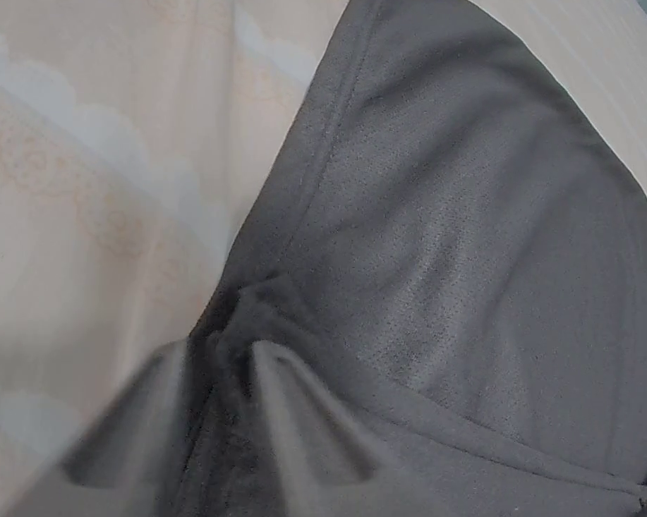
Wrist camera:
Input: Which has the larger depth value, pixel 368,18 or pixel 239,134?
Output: Pixel 368,18
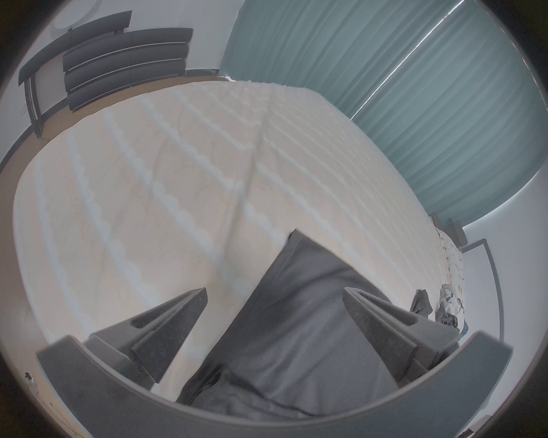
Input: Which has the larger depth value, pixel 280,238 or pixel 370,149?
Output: Pixel 370,149
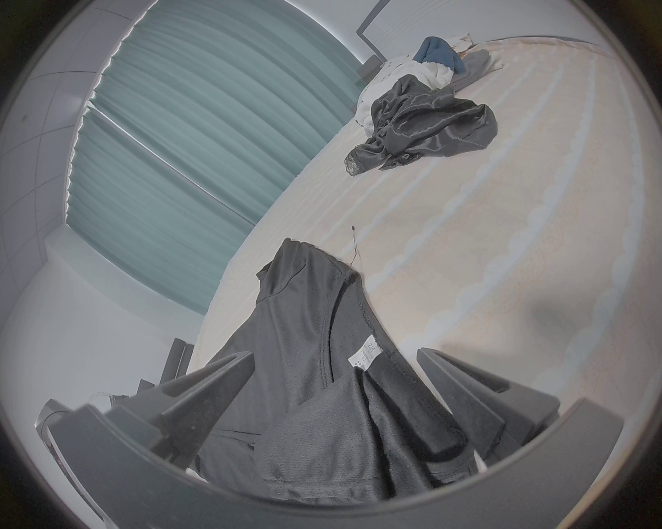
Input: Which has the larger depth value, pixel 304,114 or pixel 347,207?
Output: Pixel 304,114
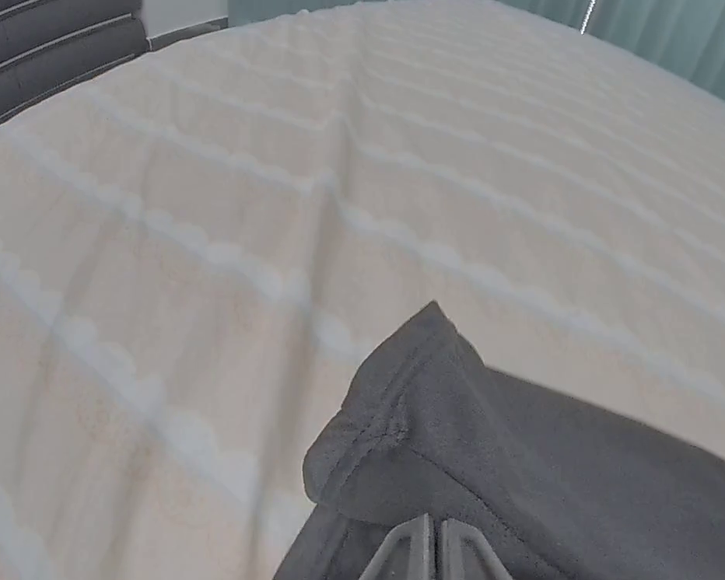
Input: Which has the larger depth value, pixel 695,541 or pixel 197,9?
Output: Pixel 197,9
